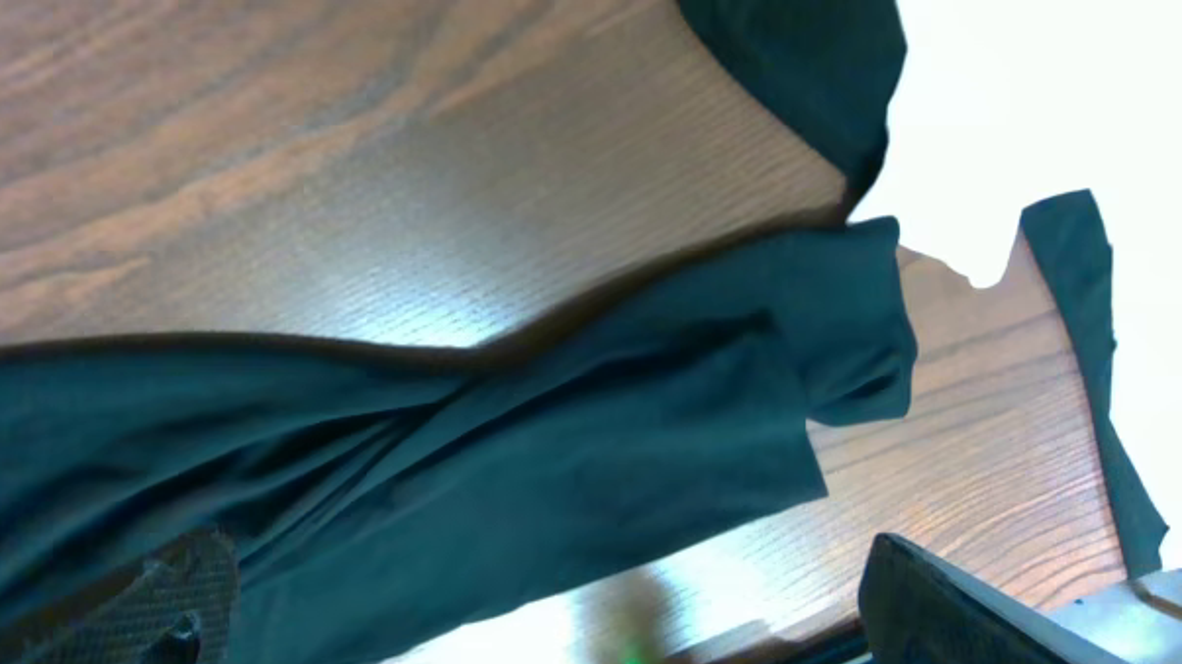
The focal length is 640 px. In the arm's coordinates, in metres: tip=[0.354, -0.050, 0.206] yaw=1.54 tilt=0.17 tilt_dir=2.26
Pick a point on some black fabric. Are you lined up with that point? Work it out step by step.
Black fabric: pixel (426, 492)
Where the gripper would land: (492, 281)
Gap right in the picture ≈ -0.036 m
Gap up in the picture ≈ -0.103 m
Picture right, in the arm's axes = (cos(yaw), sin(yaw)) = (cos(1.54), sin(1.54)) = (0.031, 1.000)
Picture up, in the arm's axes = (-sin(yaw), cos(yaw)) = (-1.000, 0.031)
Move = gap right · picture right + gap up · picture up = -0.036 · (0.031, 1.000) + (-0.103) · (-1.000, 0.031) = (0.102, -0.039) m
New position = tip + move = (0.354, -0.050) + (0.102, -0.039) = (0.456, -0.089) m
Length of the move = √(0.102² + (-0.039)²) = 0.109 m
Lined up (within 0.02 m)? 0.109 ≥ 0.02, so no
